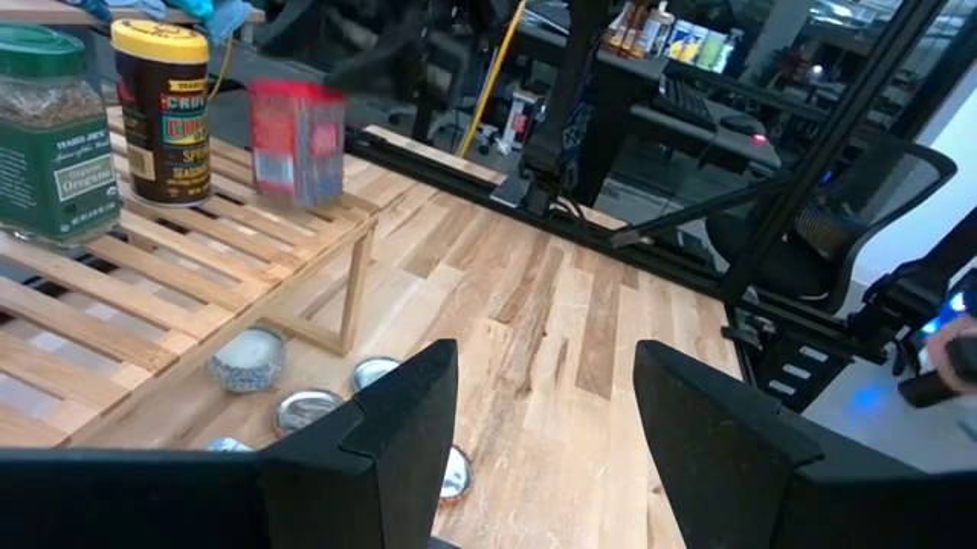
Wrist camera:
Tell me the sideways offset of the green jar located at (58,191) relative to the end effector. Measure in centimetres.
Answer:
For the green jar located at (58,191): 24.0 cm left.
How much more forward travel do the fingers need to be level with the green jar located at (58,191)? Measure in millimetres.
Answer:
Around 161 mm to go.
